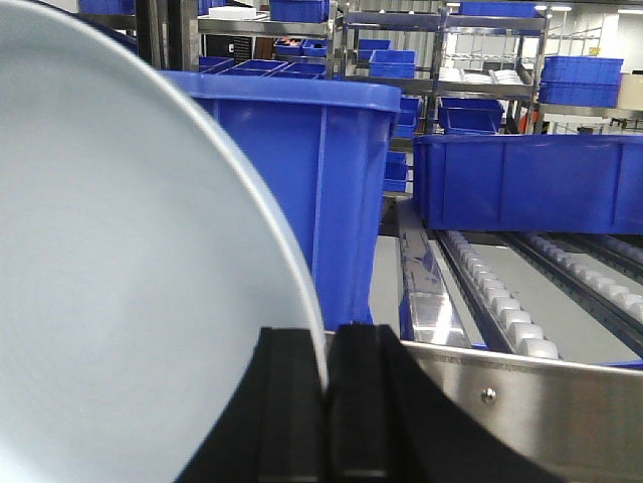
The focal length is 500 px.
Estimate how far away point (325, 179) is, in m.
0.297
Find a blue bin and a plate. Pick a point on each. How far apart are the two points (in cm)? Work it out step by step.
Blue bin: pixel (480, 183), depth ≈ 85.8 cm
Plate: pixel (151, 256), depth ≈ 13.4 cm
Offset across the image ≈ 33.0 cm
Depth offset = 85.8 - 13.4 = 72.4 cm
Distance = √(offset across the image² + depth offset²) = √(33.0² + 72.4²) = 79.6 cm
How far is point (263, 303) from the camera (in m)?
0.122
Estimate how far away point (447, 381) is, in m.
0.309
